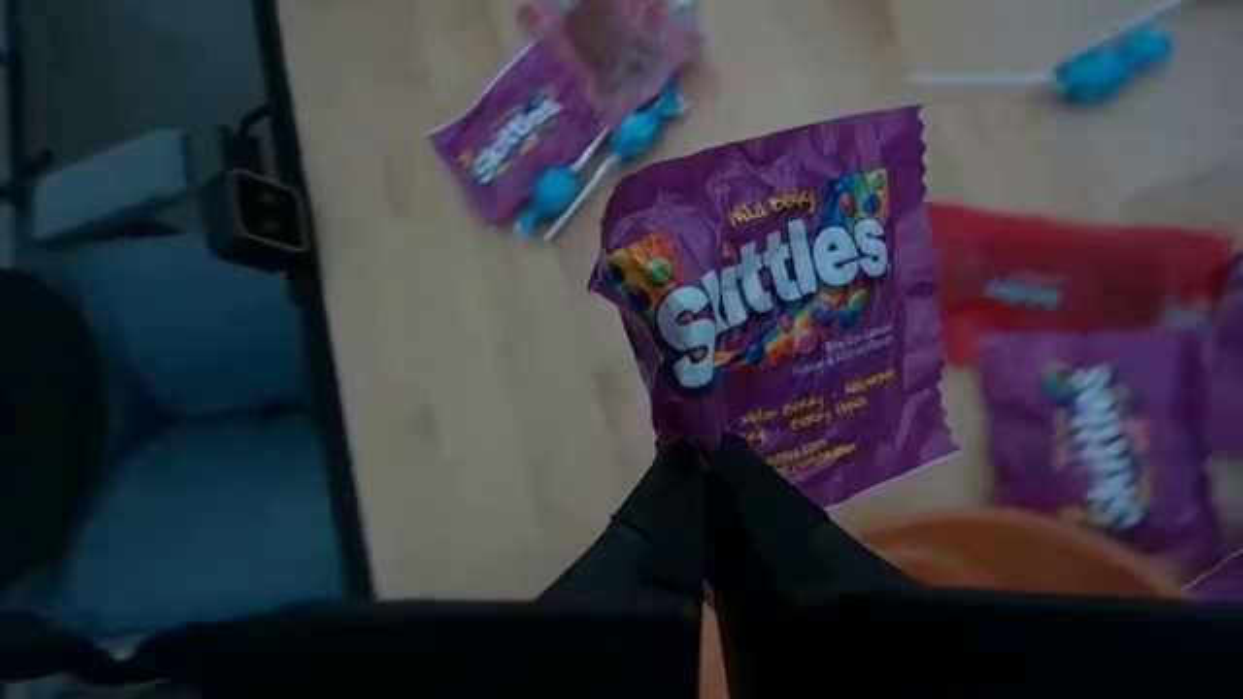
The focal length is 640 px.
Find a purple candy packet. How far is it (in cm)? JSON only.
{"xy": [529, 127], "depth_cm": 32.7}
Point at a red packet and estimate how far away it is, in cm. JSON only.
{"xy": [1041, 272], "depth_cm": 24.4}
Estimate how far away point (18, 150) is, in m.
1.518
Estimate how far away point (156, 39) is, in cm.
139.7
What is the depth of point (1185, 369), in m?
0.220
